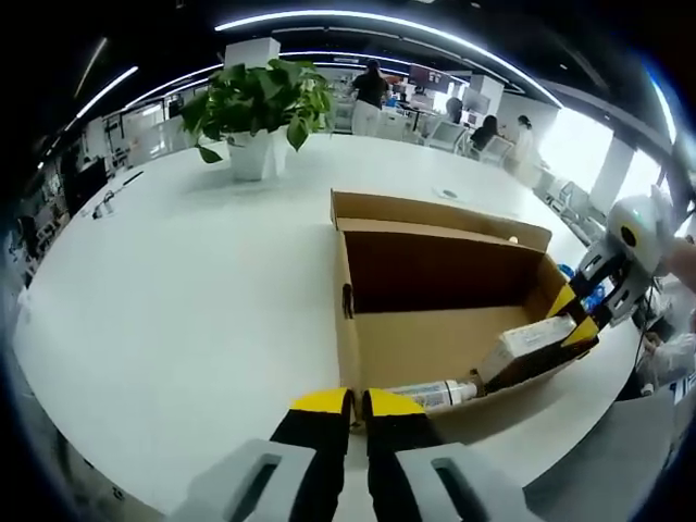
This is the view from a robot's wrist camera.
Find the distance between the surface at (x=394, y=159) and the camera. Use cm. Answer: 67.5 centimetres
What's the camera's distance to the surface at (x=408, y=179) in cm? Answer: 55.4 centimetres
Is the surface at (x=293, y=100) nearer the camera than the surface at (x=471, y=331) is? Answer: no
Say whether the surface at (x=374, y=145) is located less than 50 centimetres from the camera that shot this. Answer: no
